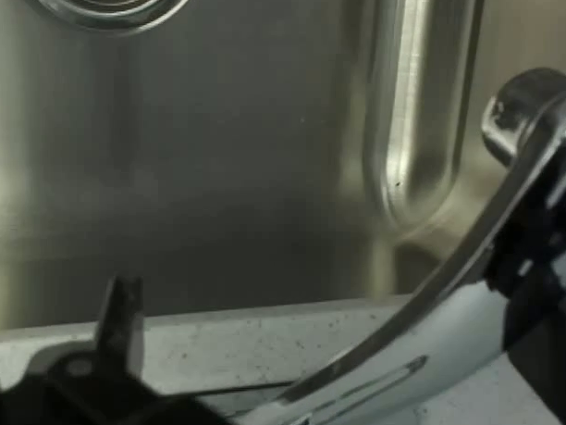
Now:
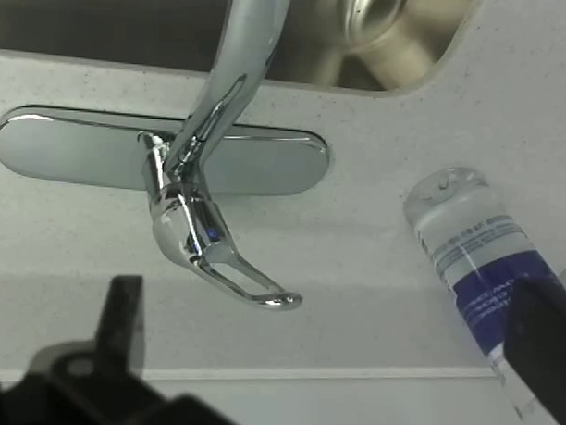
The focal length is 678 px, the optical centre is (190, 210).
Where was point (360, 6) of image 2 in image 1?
[397, 176]
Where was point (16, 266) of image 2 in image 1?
out of view
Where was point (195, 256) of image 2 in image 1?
out of view
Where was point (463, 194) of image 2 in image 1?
out of view
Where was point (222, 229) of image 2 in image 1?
out of view
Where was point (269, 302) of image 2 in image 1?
out of view
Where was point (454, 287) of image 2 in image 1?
out of view
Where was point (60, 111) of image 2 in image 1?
out of view
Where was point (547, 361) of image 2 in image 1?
on the gripper
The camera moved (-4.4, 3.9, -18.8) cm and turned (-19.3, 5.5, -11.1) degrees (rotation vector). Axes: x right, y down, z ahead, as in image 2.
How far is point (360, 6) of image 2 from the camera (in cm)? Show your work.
Same point in image 1: (397, 176)
Lens distortion: small
Without the rotation = (397, 176) rotated by (19.3, -5.5, 11.1) degrees = (364, -23)
Disparity in y = -23 - 6 = -29 px
Pixels from centre = -23 - 210 = -233 px
Depth = (focal length × move down - pixels from centre × move ahead) / disparity = (678 × 3.9 - (-233) × (-18.8)) / (-29) = (2644.2 - 4380.4) / (-29) = -1736.2 / (-29) = 59.9 cm
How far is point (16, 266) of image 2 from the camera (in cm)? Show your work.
Same point in image 1: out of view, so can't triangulate
Depth by eye ≈ 56.8 cm
